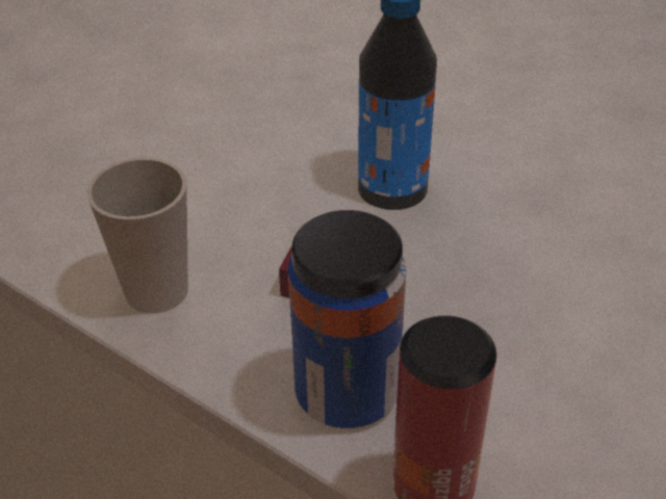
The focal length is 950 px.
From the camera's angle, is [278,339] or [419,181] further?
[419,181]

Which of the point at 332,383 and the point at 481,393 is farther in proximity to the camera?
the point at 332,383

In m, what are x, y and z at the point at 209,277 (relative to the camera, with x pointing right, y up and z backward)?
(-0.097, -0.022, -0.753)

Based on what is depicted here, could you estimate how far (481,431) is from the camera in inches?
21.50

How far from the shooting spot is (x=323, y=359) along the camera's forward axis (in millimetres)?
594

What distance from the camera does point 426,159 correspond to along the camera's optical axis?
791 millimetres

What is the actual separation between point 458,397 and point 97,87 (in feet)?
1.939

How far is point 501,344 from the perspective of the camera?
698mm

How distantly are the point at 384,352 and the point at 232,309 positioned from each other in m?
0.170

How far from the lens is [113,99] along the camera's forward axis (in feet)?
3.083

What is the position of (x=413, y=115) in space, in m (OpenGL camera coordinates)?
(0.063, 0.105, -0.748)

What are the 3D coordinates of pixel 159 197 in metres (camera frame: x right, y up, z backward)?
(-0.130, 0.039, -0.713)

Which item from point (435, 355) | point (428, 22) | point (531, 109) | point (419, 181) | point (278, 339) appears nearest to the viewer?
point (435, 355)

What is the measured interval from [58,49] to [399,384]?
0.645 metres

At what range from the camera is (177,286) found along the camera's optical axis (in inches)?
28.17

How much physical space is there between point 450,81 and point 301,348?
44.4cm

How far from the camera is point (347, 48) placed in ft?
3.302

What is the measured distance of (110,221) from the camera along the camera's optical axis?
65.3cm

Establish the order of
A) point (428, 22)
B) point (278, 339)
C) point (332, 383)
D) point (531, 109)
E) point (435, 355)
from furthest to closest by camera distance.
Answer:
point (428, 22) → point (531, 109) → point (278, 339) → point (332, 383) → point (435, 355)

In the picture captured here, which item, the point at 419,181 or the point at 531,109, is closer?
the point at 419,181

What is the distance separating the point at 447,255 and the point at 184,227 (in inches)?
8.53

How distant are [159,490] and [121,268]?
840 mm

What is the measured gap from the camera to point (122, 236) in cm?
66.1
